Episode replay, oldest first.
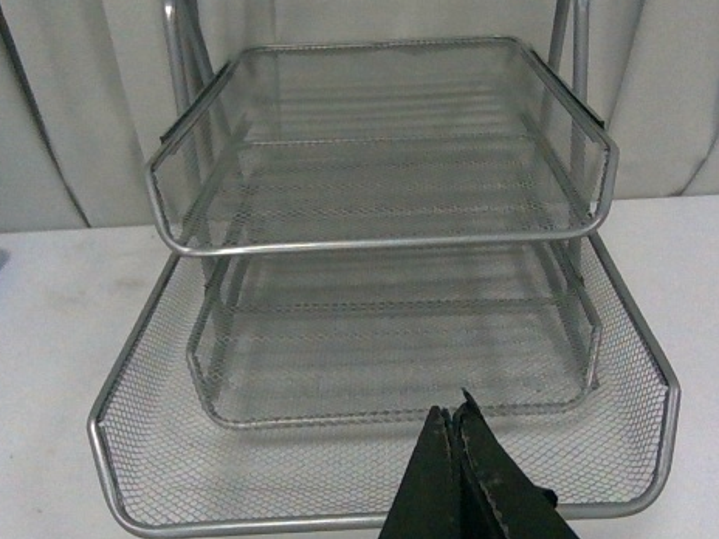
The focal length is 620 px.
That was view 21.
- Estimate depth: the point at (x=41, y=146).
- 25.2 inches.
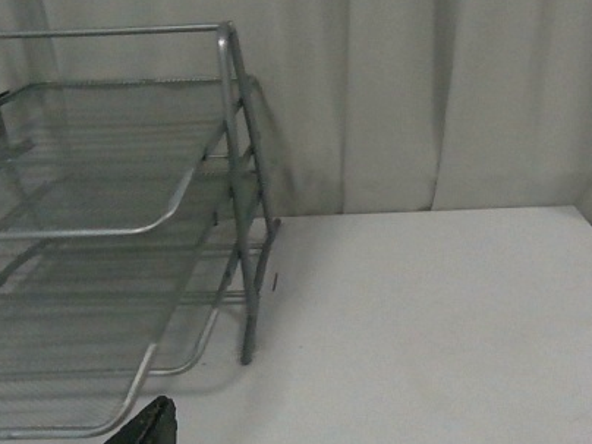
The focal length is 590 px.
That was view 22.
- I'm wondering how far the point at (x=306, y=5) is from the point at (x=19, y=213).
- 14.0 inches.
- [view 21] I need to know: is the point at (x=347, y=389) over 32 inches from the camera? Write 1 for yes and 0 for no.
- 0
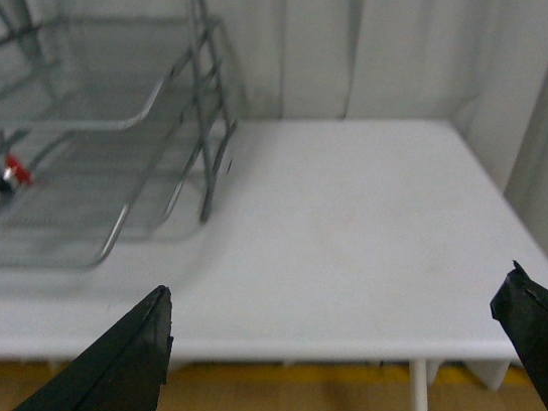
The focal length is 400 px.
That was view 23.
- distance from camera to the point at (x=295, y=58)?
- 25.9 inches.
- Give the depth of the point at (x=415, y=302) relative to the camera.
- 15.9 inches.
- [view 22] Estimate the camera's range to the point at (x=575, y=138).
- 27.5 inches.
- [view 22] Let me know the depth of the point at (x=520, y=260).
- 25.2 inches.
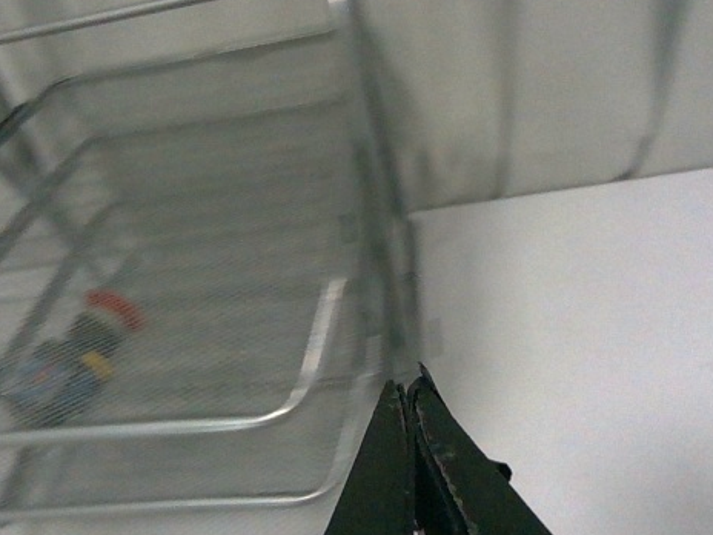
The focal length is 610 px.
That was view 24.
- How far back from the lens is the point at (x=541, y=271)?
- 17.7 inches.
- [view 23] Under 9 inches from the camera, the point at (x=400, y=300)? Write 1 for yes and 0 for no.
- 0
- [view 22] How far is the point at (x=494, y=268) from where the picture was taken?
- 24.8 inches.
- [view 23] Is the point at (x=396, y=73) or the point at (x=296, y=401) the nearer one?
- The point at (x=396, y=73).
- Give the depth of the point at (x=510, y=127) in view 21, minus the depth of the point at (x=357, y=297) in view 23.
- 8.7 inches.
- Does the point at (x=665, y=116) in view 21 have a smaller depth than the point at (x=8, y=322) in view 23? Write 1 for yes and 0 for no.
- 0
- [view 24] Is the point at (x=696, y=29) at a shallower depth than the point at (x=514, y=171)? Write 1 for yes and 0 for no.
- 1
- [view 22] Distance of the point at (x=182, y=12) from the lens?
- 25.1 inches.
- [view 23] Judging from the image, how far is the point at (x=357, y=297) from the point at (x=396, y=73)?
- 16.8 inches.
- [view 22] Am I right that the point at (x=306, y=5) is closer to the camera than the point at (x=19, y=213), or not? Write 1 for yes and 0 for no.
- 0
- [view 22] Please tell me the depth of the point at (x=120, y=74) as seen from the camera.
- 27.1 inches.
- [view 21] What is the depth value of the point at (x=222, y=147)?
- 20.0 inches.
